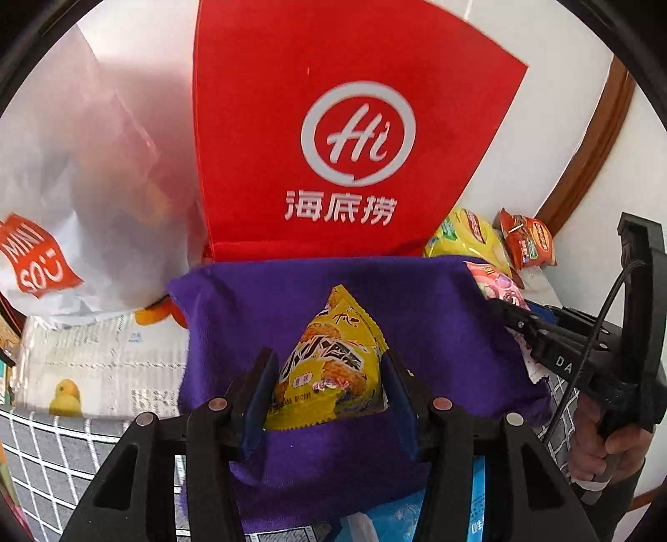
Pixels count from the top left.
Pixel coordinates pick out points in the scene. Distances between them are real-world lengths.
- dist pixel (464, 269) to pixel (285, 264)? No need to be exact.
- 22 cm
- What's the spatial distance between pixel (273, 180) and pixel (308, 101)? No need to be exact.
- 7 cm
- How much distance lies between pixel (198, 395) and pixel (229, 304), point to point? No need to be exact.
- 8 cm
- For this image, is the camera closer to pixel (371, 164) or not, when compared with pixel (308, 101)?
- nope
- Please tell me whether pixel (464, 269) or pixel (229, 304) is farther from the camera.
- pixel (464, 269)
